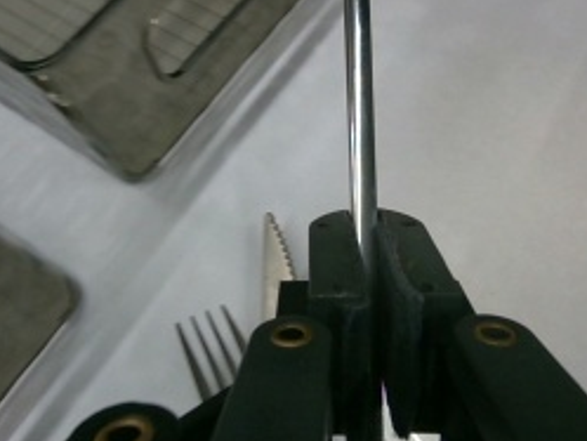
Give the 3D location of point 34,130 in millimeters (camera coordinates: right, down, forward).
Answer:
(-116, -40, 234)

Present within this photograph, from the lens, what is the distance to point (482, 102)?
217mm

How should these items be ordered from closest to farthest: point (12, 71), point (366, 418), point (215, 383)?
point (366, 418)
point (12, 71)
point (215, 383)

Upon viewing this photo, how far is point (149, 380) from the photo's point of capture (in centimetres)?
18.7

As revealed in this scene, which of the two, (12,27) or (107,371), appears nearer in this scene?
(107,371)

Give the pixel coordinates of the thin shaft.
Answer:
(359,88)

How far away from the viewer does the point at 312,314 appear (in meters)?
0.08

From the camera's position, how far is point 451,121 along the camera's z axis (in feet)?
0.70

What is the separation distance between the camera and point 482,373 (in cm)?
6.2

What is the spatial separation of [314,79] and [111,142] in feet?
0.30

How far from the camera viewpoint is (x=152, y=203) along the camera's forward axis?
0.703 feet

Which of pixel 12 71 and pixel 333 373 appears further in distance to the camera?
pixel 12 71

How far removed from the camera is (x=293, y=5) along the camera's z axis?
0.24 meters

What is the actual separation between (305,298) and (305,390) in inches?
1.07

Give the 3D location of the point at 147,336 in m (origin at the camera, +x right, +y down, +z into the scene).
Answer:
(-0.054, 0.043, 0.193)

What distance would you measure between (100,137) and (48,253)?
0.06 m

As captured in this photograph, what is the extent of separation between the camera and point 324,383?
62 mm

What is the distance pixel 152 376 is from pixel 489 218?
140 millimetres
